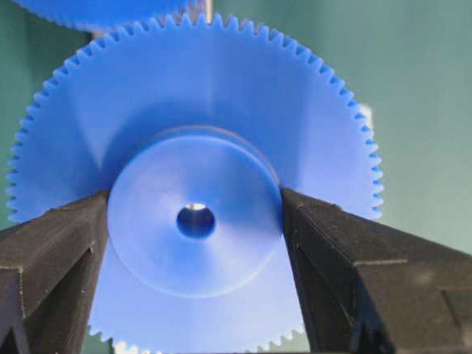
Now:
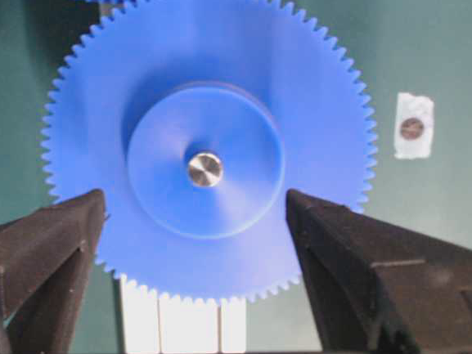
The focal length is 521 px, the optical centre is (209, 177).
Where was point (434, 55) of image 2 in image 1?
[371, 73]
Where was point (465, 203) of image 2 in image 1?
[403, 200]
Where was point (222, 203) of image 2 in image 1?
moved
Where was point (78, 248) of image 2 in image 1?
on the gripper
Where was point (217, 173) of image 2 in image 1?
moved
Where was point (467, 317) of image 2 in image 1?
on the gripper
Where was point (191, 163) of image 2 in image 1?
moved
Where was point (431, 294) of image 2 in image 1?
on the gripper
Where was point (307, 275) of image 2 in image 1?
on the gripper
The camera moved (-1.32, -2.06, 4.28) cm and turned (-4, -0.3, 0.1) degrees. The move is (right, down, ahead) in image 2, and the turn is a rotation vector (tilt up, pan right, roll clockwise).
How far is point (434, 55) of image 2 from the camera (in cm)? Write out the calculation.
Same point in image 1: (371, 73)
Lens distortion: small
With the camera's turn undone = (371, 73) rotated by (4, 0.3, -0.1) degrees = (377, 34)
Disparity in x = 377 - 434 = -57 px
Pixels from centre = 377 - 209 = 168 px
Depth = (focal length * move right - pixels from centre * move ahead) / disparity = (521 * (-1.32) - 168 * 4.28) / (-57) = (-687.72 - 719.04) / (-57) = -1406.76 / (-57) = 24.7 cm
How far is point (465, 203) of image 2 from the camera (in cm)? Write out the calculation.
Same point in image 1: (403, 200)
Lens distortion: small
With the camera's turn undone = (403, 200) rotated by (4, 0.3, -0.1) degrees = (406, 163)
Disparity in x = 406 - 465 = -59 px
Pixels from centre = 406 - 209 = 197 px
Depth = (focal length * move right - pixels from centre * move ahead) / disparity = (521 * (-1.32) - 197 * 4.28) / (-59) = (-687.72 - 843.16) / (-59) = -1530.88 / (-59) = 25.9 cm
